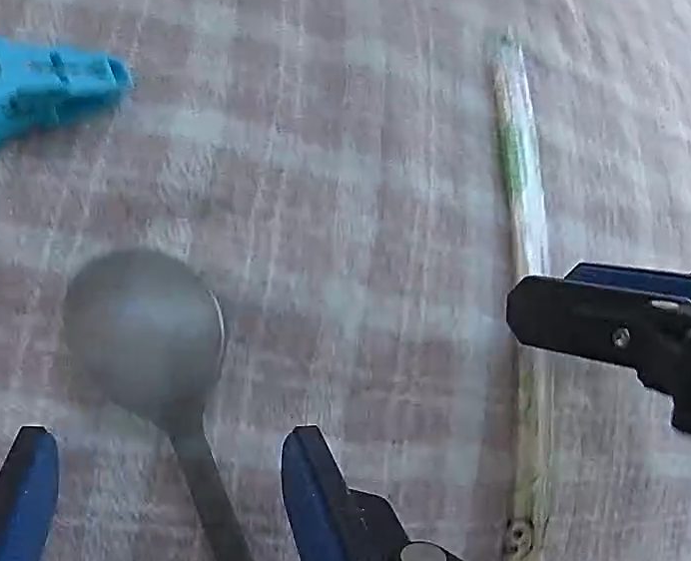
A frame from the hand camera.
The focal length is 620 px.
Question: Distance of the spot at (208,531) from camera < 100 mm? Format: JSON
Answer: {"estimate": false}

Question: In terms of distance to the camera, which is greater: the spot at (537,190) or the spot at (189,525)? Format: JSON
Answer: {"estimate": "spot at (537,190)"}

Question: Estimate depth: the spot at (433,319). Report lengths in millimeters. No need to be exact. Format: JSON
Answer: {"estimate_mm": 193}

